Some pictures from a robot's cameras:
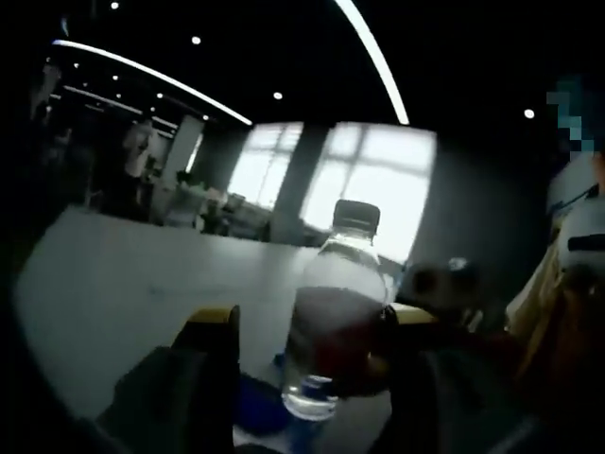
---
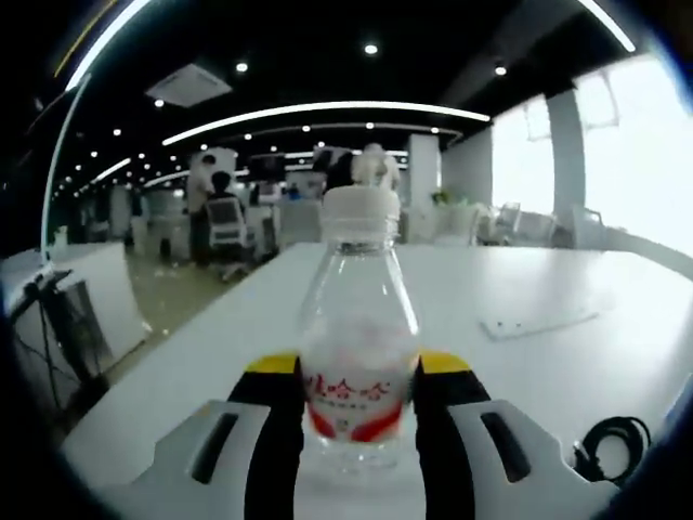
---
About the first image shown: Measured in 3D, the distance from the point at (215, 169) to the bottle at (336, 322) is 5.5 m.
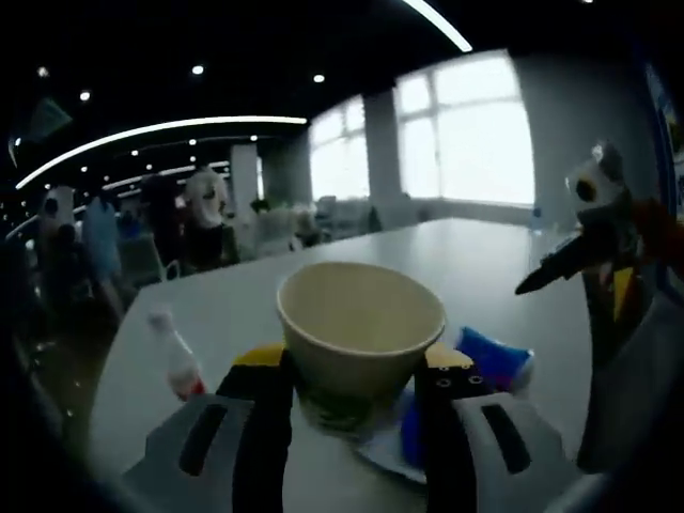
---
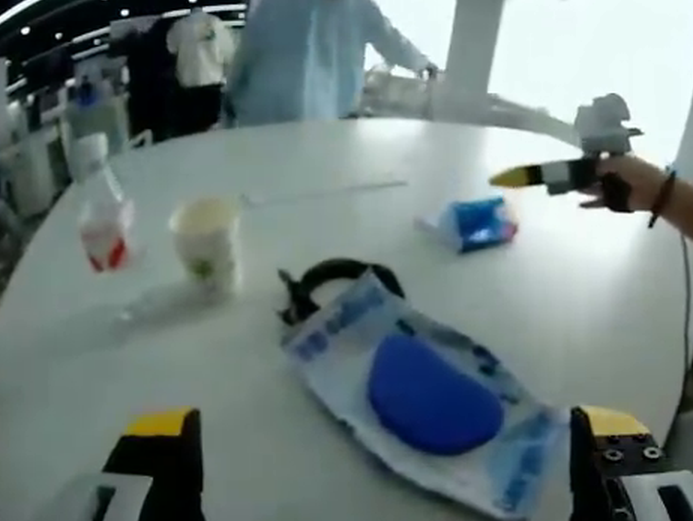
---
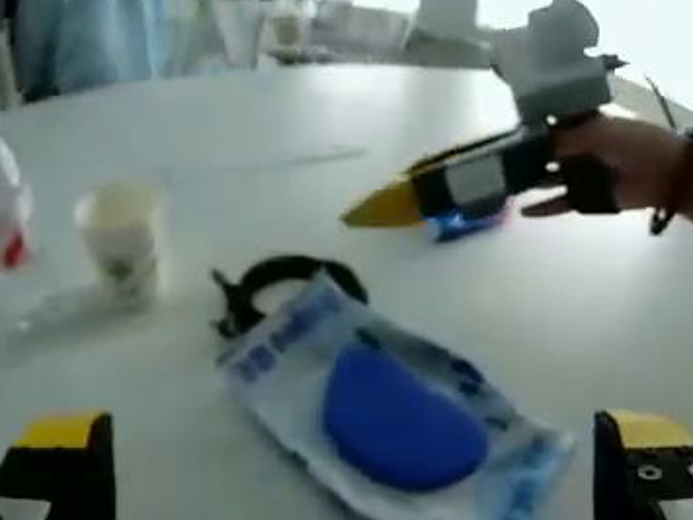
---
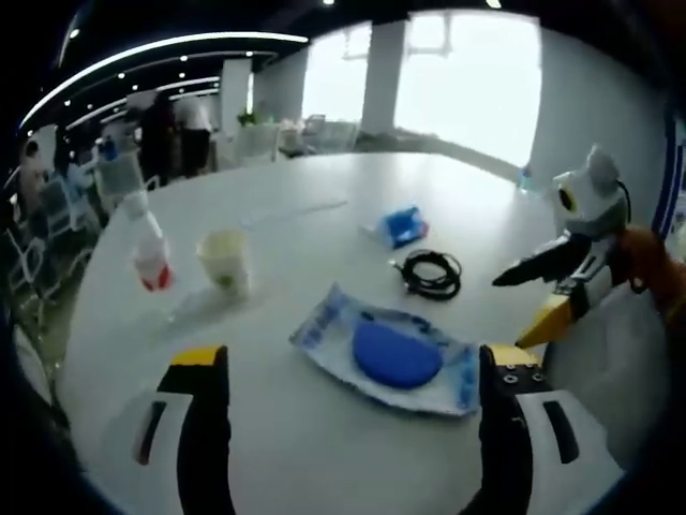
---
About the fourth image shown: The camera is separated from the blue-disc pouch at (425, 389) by 0.2 m.
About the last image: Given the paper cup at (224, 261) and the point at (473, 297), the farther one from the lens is the point at (473, 297).
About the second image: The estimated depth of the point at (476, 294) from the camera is 0.4 m.
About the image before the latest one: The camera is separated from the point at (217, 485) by 0.2 m.
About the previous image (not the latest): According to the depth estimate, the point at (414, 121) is 0.8 m from the camera.
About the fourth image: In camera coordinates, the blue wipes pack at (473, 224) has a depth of 0.4 m.
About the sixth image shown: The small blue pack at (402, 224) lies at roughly 0.5 m from the camera.
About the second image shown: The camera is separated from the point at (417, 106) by 3.2 m.
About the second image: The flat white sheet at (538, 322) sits 0.3 m from the camera.
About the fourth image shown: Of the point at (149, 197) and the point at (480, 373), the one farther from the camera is the point at (149, 197).
